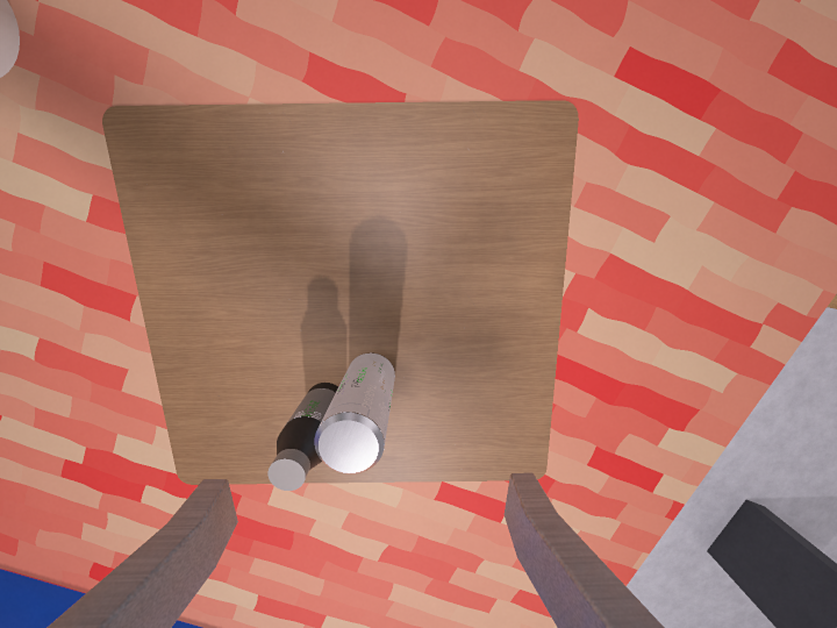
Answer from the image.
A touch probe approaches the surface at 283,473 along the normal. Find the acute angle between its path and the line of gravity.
0 deg

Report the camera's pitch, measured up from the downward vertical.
14 deg

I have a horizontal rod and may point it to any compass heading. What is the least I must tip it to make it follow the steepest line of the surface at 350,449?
0 deg

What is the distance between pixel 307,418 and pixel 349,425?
8 cm

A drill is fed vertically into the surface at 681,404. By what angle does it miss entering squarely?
0 deg

